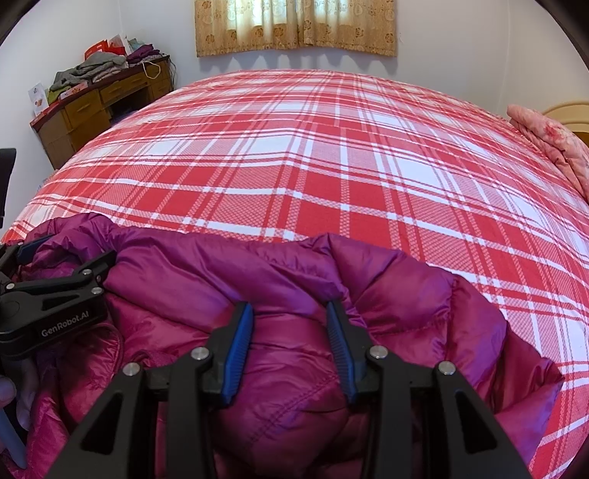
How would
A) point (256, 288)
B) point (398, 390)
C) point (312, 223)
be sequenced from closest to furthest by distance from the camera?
1. point (398, 390)
2. point (256, 288)
3. point (312, 223)

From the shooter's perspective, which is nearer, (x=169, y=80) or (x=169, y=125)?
(x=169, y=125)

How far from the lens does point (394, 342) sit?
0.319 feet

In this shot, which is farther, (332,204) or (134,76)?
(134,76)

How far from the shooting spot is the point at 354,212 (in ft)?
0.539

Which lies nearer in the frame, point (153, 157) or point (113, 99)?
point (153, 157)

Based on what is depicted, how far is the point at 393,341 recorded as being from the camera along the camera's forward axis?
98 mm

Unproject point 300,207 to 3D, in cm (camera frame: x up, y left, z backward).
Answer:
(2.3, -0.4, -16.7)

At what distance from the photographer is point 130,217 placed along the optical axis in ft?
0.525

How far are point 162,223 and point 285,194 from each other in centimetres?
9.5

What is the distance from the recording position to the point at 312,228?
0.154m

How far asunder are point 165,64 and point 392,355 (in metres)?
2.318

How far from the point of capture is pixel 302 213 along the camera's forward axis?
0.534 feet

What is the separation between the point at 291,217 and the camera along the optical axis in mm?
161

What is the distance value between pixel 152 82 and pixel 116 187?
192.3cm

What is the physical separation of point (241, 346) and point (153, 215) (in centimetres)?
13.1

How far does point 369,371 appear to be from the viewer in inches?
2.76

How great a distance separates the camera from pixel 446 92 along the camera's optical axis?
4.558 feet

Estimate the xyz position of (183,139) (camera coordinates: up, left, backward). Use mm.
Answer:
(128, 139, -257)

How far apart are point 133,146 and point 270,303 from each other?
0.311m

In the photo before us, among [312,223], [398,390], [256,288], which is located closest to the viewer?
[398,390]

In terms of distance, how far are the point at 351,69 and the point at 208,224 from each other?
1.955 metres

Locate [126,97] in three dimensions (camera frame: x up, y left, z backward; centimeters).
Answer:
(109.4, 124.1, -120.1)
